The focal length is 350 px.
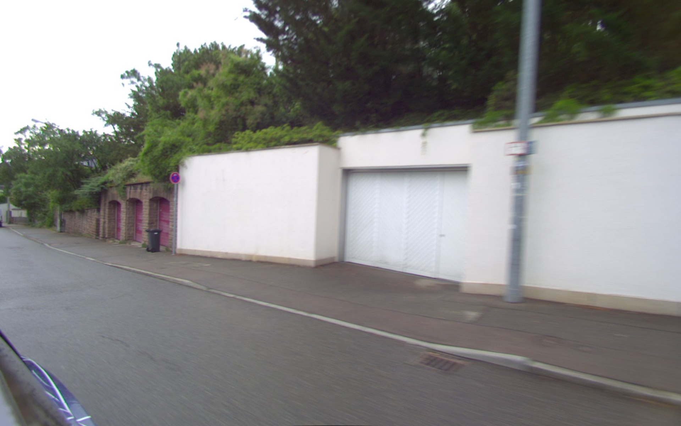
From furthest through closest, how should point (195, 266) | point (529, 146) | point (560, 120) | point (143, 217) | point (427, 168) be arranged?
point (143, 217), point (195, 266), point (427, 168), point (560, 120), point (529, 146)

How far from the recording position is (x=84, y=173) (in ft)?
92.5

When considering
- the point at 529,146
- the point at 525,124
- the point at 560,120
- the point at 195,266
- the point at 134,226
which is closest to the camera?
the point at 529,146

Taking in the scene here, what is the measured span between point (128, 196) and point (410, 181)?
15.5 meters

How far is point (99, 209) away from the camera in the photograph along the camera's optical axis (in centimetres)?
2182

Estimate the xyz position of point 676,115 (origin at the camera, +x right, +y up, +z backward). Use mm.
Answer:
(4527, 1234, -4695)

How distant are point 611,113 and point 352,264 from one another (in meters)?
6.25

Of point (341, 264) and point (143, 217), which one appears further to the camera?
point (143, 217)

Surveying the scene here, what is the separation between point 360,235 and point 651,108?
20.2 ft

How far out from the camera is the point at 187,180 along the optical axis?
43.0 ft

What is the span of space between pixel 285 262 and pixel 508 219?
5.67 meters

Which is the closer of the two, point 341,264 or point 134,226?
point 341,264

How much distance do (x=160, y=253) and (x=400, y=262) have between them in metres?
11.0

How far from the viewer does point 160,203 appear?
16.3m

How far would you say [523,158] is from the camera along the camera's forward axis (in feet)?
18.0

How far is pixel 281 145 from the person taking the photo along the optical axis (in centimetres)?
1040

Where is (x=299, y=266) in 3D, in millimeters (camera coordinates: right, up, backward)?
(-917, -1388, -9190)

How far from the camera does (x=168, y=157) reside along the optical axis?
545 inches

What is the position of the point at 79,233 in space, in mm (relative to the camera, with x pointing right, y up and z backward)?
(-17995, -1503, -24893)

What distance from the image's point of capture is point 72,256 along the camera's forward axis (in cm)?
1485

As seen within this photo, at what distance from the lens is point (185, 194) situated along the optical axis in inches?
520

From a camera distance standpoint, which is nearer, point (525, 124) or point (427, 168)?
point (525, 124)

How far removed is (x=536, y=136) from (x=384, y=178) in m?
3.82
